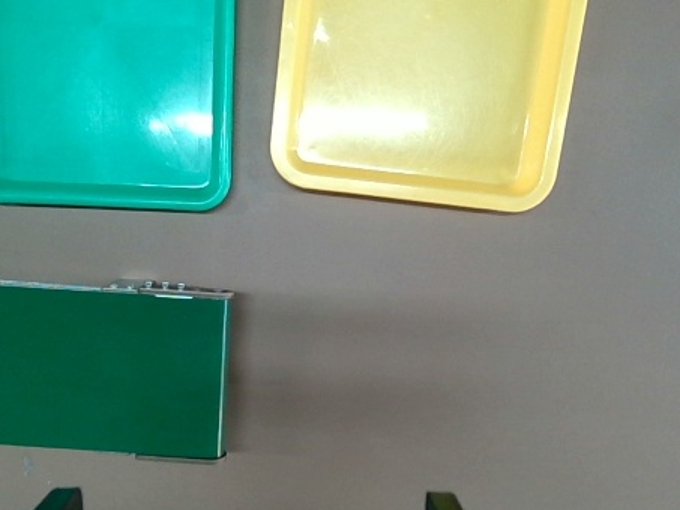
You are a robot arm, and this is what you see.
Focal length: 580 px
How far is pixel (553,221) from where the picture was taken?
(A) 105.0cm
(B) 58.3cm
B
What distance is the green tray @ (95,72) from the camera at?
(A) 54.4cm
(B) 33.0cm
A
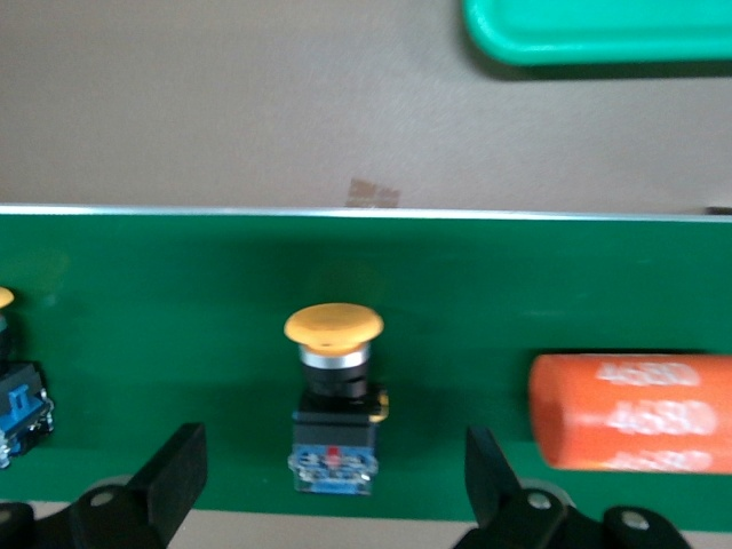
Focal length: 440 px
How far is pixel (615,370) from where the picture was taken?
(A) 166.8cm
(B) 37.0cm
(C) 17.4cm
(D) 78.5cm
C
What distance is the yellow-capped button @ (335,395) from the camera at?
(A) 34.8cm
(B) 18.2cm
B
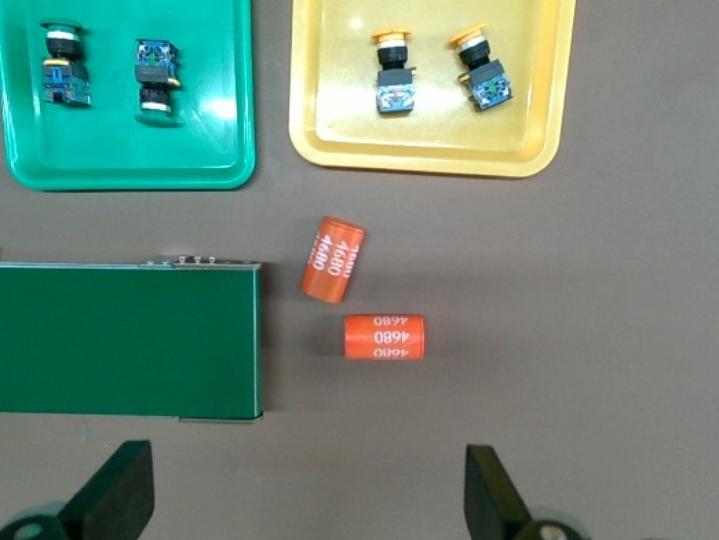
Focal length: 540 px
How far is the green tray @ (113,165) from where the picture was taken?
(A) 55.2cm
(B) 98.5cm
A
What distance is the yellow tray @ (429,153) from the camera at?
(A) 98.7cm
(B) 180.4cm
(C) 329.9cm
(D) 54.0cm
D
